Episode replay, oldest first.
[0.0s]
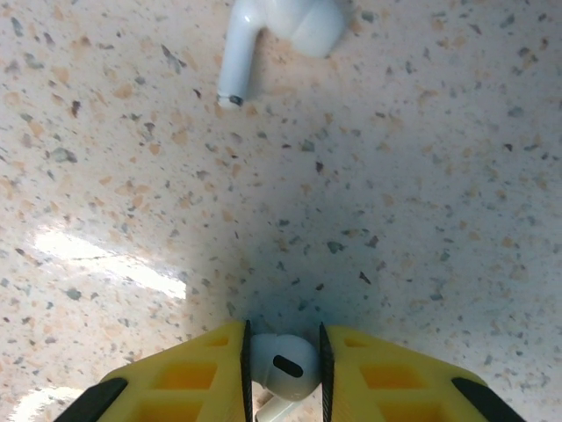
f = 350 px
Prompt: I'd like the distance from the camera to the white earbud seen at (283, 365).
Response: Along the camera's viewing axis, the white earbud seen at (283, 365) is 8.2 centimetres out.

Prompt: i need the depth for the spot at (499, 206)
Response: Looking through the camera, the spot at (499, 206) is about 8.7 centimetres away.

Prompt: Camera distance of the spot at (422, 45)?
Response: The distance between the camera and the spot at (422, 45) comes out to 7.9 centimetres.

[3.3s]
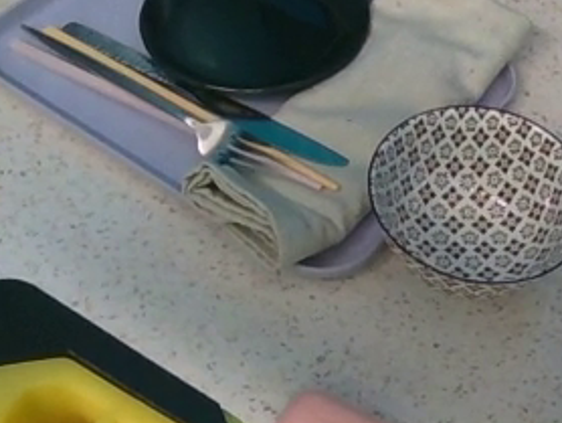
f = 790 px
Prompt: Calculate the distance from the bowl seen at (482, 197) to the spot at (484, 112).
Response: The 3D distance between the bowl seen at (482, 197) and the spot at (484, 112) comes to 5.0 centimetres.

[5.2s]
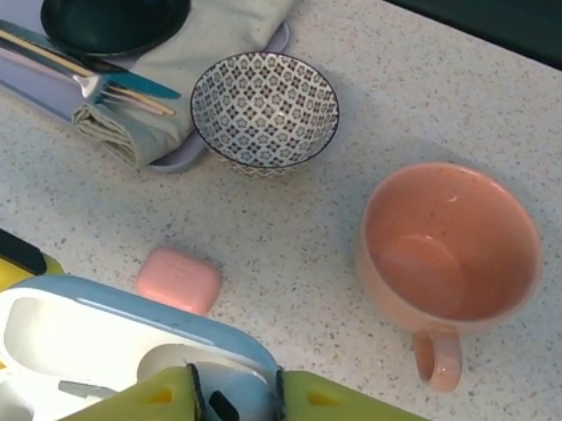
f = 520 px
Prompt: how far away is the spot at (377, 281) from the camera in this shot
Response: The scene depth at the spot at (377, 281) is 33.3 centimetres.

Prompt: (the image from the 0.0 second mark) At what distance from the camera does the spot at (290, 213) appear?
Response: Looking through the camera, the spot at (290, 213) is about 8.7 centimetres away.

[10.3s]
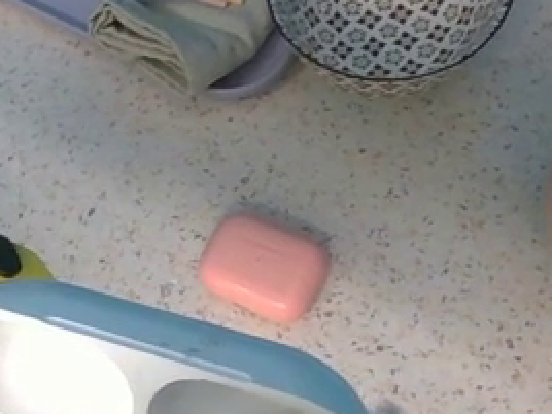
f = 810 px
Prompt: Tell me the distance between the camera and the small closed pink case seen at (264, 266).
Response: The distance between the lens and the small closed pink case seen at (264, 266) is 38.9 centimetres.

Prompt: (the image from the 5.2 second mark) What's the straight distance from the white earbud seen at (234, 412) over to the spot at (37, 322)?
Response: Measured in 3D, the distance from the white earbud seen at (234, 412) to the spot at (37, 322) is 4.2 centimetres.

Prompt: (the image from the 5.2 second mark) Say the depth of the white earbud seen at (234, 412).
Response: In camera coordinates, the white earbud seen at (234, 412) has a depth of 8.3 centimetres.

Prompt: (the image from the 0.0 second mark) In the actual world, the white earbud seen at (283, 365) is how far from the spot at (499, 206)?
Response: Straight-line distance, the white earbud seen at (283, 365) to the spot at (499, 206): 6.7 centimetres.

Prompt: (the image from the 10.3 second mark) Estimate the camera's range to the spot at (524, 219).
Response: Seen from the camera, the spot at (524, 219) lies at a depth of 40.6 centimetres.

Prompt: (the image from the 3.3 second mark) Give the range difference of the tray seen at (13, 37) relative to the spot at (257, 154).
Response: The tray seen at (13, 37) is more remote from the camera than the spot at (257, 154) by 9.1 centimetres.

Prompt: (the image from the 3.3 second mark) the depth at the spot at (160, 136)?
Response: The spot at (160, 136) is at a depth of 51.5 centimetres.

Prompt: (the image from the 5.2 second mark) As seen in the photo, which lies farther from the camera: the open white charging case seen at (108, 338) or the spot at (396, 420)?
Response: Ranking the open white charging case seen at (108, 338) and the spot at (396, 420) by depth, the farther comes out as the open white charging case seen at (108, 338).

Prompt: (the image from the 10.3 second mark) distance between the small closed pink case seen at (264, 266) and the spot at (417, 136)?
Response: The small closed pink case seen at (264, 266) and the spot at (417, 136) are 11.0 centimetres apart.

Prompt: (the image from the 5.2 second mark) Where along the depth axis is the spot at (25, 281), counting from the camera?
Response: The z-distance from the camera to the spot at (25, 281) is 9.4 centimetres.

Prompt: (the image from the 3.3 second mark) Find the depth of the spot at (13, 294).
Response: The spot at (13, 294) lies at roughly 11.9 centimetres from the camera.

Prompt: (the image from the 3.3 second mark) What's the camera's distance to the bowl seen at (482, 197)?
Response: Measured from the camera, the bowl seen at (482, 197) is 46.0 centimetres away.

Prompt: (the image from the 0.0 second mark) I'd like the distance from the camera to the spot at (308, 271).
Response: The camera is separated from the spot at (308, 271) by 9.1 centimetres.

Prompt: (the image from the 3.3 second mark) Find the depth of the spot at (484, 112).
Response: From the lens, the spot at (484, 112) is about 44.1 centimetres away.

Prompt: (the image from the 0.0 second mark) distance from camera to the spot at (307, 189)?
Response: Seen from the camera, the spot at (307, 189) lies at a depth of 8.6 centimetres.

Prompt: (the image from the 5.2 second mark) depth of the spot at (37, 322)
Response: The camera is separated from the spot at (37, 322) by 9.5 centimetres.

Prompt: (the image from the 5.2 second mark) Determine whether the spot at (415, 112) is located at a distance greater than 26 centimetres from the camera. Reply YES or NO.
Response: YES

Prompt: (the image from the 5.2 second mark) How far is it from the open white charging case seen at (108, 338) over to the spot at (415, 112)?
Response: In the real scene, the open white charging case seen at (108, 338) and the spot at (415, 112) are separated by 45.1 centimetres, point to point.

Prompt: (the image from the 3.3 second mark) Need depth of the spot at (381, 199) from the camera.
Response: The depth of the spot at (381, 199) is 42.1 centimetres.

